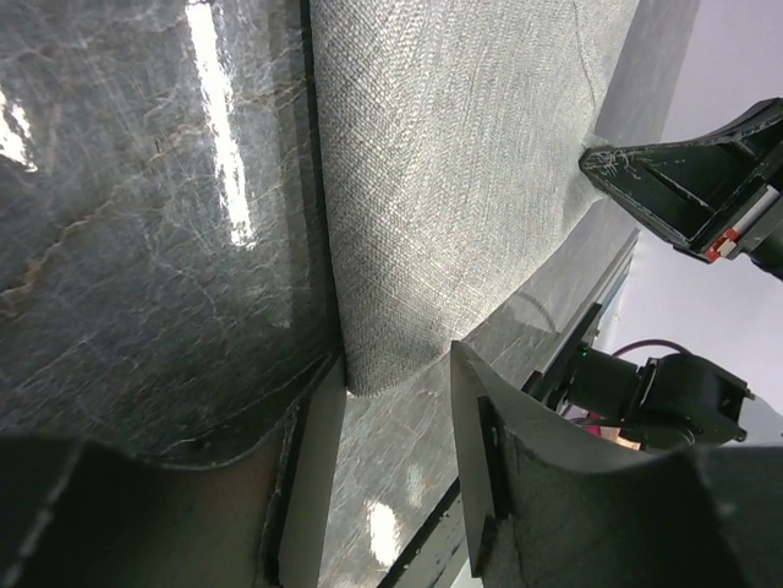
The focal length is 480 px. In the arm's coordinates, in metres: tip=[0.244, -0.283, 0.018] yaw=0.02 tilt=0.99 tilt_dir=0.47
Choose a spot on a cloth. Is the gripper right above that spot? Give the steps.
Cloth: at (460, 104)
Spot straight below the gripper: (384, 352)
Error right in the image ≈ 0.048 m
Error up in the image ≈ 0.068 m
Image right, in the arm's axes = (cos(yaw), sin(yaw)) = (cos(0.02), sin(0.02)) = (1.000, 0.020)
Image up, in the arm's axes = (-sin(yaw), cos(yaw)) = (-0.020, 1.000)
Move = error right × image right + error up × image up = 0.048 × (1.000, 0.020) + 0.068 × (-0.020, 1.000) = (0.047, 0.069) m
Goal = tip + move = (0.244, -0.283) + (0.047, 0.069) = (0.291, -0.214) m
Distance to move = √(0.047² + 0.069²) = 0.083 m
Lined up (within 0.02 m)? 0.083 ≥ 0.02, so no
